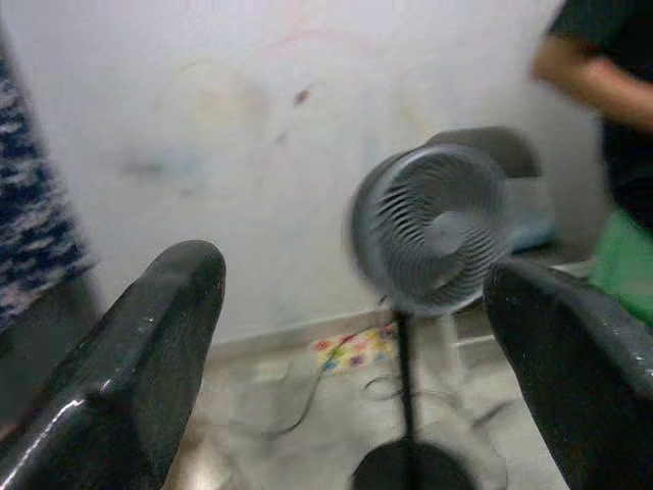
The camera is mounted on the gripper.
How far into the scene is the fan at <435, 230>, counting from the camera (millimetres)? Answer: The camera is 601 millimetres from the fan at <435, 230>.
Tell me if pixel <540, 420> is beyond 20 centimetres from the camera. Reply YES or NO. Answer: NO.
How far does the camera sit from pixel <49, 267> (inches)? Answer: 36.0 inches.
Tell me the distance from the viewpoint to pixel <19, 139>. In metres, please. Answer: Around 0.869 metres.
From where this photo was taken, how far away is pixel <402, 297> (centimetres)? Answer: Depth: 61.5 centimetres.
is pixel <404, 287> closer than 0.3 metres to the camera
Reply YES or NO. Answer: NO.
